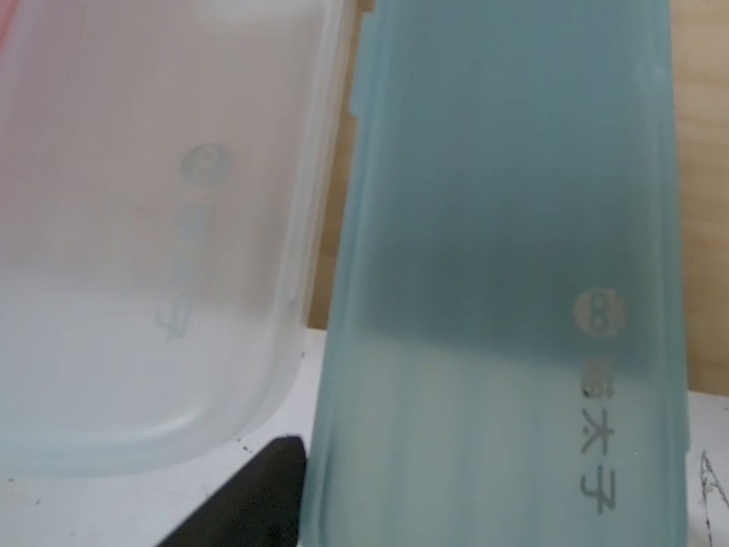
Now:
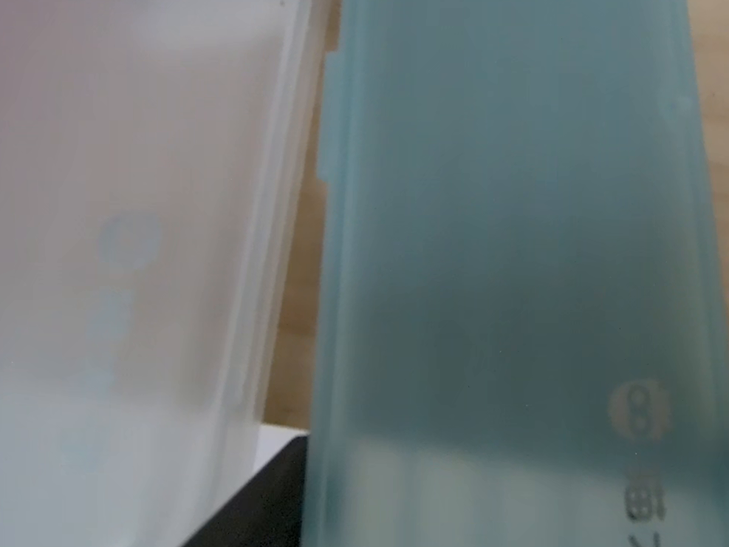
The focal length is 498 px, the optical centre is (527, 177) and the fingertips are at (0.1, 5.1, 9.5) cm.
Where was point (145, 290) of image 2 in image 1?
[216, 213]
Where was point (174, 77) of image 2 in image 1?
[236, 42]
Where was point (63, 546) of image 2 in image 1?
[152, 406]
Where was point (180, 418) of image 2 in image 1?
[244, 316]
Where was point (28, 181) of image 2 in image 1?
[120, 124]
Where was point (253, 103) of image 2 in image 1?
[301, 63]
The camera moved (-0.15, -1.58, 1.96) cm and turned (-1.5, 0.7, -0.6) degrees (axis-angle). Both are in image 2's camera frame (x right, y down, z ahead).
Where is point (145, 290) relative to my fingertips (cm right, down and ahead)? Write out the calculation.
Same point in image 1: (216, 213)
Lens distortion: small
With the camera's turn undone = (216, 213) rotated by (1.5, -0.7, 0.6) degrees = (208, 197)
Disparity in y = 197 − 290 = -93 px
Pixels from centre = 197 − 177 = 20 px
Depth = (focal length × move down − pixels from centre × move ahead) / disparity = (498 × (-1.58) − 20 × 1.96) / (-93) = (-786.84 − 39.2) / (-93) = -826.04 / (-93) = 8.9 cm
Right of the camera = (x − centre x) × depth / focal length = (145 − 527) × 8.9 / 498 = -6.8 cm
Down from the camera = (y − centre y) × depth / focal length = (290 − 177) × 8.9 / 498 = 2.0 cm
From the fingertips = (right, down, depth) − fingertips = (-6.8, 2.0, 8.9) − (0.1, 5.1, 9.5) = (-6.9, -3.1, -0.6) cm
Would the fingertips close on that exact spot? no
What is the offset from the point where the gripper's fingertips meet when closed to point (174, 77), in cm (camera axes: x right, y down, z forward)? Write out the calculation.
Same point in image 1: (236, 42)
Lens distortion: small, but non-square pixels can throw off triangulation
Estimated depth ≈ 9.6 cm
Right of the camera = (x − centre x) × depth / focal length = (174 − 527) × 9.6 / 498 = -6.8 cm
Down from the camera = (y − centre y) × depth / focal length = (77 − 177) × 9.6 / 498 = -1.9 cm
From the fingertips = (right, down, depth) − fingertips = (-6.8, -1.9, 9.6) − (0.1, 5.1, 9.5) = (-6.9, -7.0, 0.1) cm
Would the fingertips close on that exact spot? no
